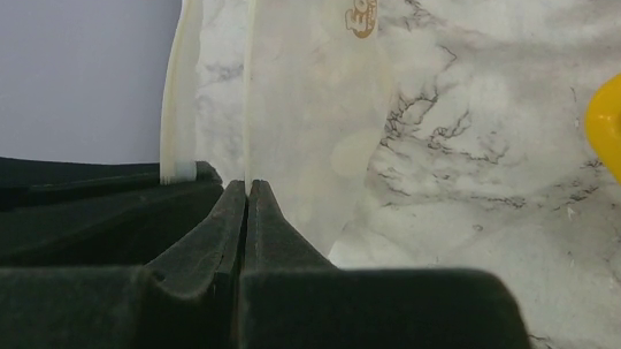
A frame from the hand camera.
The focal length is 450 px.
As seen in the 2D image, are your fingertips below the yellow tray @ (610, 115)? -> Yes
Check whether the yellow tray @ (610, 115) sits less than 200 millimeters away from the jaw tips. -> Yes
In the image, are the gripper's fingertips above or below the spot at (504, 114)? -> Below
